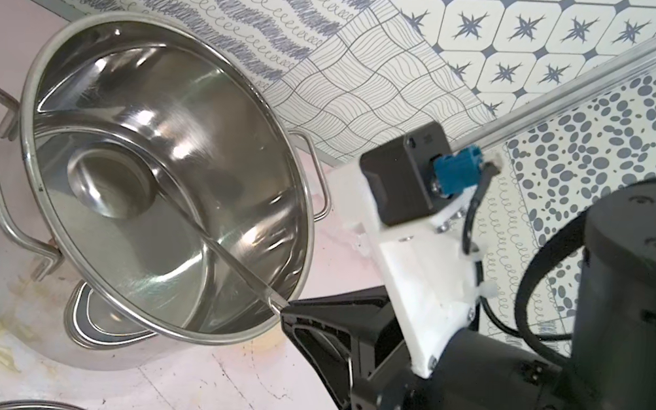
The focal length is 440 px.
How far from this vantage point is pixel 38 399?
0.352 metres

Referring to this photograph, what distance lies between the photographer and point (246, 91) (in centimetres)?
45.1

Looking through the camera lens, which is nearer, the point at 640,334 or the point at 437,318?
the point at 640,334

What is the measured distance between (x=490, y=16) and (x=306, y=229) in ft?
1.384

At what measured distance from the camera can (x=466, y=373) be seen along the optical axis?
0.183 m

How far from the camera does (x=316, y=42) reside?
0.636 m

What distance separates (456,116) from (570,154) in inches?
7.94

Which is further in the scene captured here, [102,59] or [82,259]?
[102,59]

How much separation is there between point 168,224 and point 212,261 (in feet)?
0.217

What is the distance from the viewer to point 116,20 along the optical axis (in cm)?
34.4

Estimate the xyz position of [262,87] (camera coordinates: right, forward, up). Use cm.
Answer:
(-10.5, 69.8, 17.2)

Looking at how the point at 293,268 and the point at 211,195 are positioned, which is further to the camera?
the point at 211,195

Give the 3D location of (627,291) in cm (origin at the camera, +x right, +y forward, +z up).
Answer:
(8.2, 12.3, -2.3)

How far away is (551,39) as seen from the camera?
702 millimetres

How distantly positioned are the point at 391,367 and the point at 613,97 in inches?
30.56

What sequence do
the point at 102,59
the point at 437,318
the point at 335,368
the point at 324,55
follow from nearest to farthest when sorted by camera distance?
1. the point at 437,318
2. the point at 335,368
3. the point at 102,59
4. the point at 324,55

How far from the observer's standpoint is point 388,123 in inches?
32.18

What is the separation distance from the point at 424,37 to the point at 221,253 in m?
0.414

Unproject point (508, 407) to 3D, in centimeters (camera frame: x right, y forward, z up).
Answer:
(6.9, 16.9, -7.3)

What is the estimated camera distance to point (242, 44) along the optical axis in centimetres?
61.9

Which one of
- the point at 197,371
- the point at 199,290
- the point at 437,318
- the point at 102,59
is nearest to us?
the point at 437,318

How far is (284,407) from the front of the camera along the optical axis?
0.549 m

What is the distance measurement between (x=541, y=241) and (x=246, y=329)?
24.30 inches
